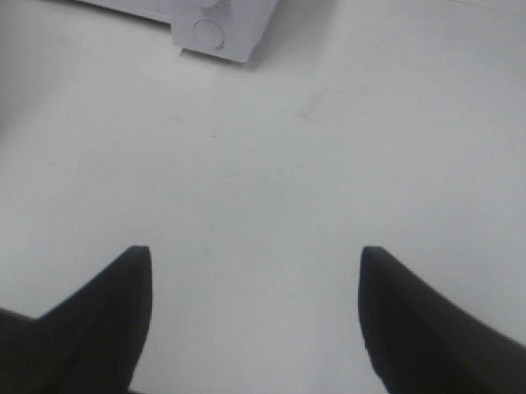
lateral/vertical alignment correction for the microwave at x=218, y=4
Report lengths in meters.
left 0.032 metres and up 0.055 metres

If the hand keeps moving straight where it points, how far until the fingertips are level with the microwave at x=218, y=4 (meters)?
0.393 metres

